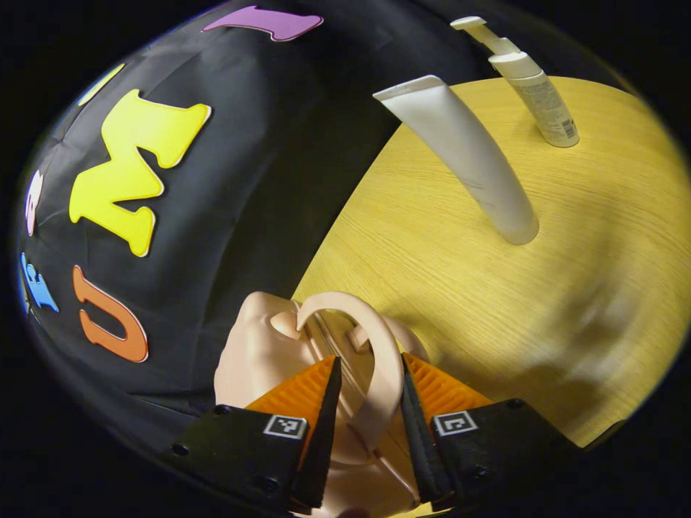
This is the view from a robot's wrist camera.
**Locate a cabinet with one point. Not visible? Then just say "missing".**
missing

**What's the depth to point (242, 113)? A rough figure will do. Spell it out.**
Eleven inches

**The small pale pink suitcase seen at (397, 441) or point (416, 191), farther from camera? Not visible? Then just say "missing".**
missing

